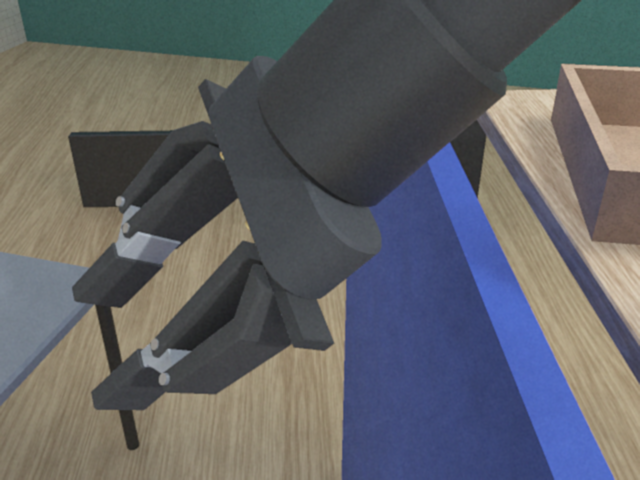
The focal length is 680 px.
Work out how far the surface at [561, 32] is from the camera's viewpoint. (in centimeters)

328.5

If you stretched a string from the surface at [80, 246] straight to the surface at [131, 278], how long would it be in centimeters?

201.3

So how far away from us is the surface at [80, 246] in this picture in centimeters?

220.3

Give the depth of the surface at [180, 447] relative to the camera. (in centimeters)

150.8

Tell me if the surface at [364, 174] is farther away than the surface at [8, 314]. Answer yes or no.

no

Which of the surface at [633, 168] and the surface at [131, 278] is the camera farther from?

surface at [633, 168]

